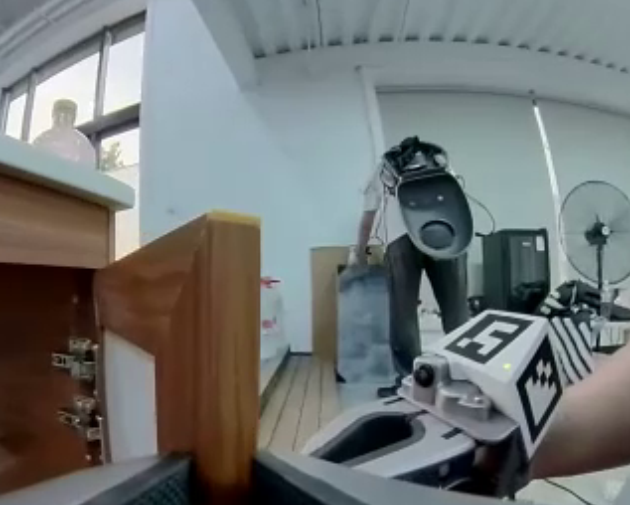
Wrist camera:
<question>Tell me the distance from the camera to the surface at (x=487, y=404).
[A] 0.2 m
[B] 0.3 m</question>
<answer>A</answer>
<question>What is the depth value of the surface at (x=289, y=72)?
[A] 2.9 m
[B] 7.8 m
[C] 4.8 m</question>
<answer>A</answer>
<question>What distance is the surface at (x=305, y=307) from the camera at?
[A] 2.6 m
[B] 1.3 m</question>
<answer>A</answer>
<question>Estimate the true distance between the surface at (x=289, y=72) and the surface at (x=309, y=346).
[A] 5.6 m
[B] 2.6 m</question>
<answer>B</answer>
<question>please estimate depth for the surface at (x=309, y=346)
[A] 1.7 m
[B] 3.9 m
[C] 2.6 m</question>
<answer>C</answer>
<question>How far is the surface at (x=316, y=205) away from the surface at (x=161, y=80)?
[A] 2.3 m
[B] 4.4 m
[C] 8.7 m
[D] 1.2 m</question>
<answer>A</answer>
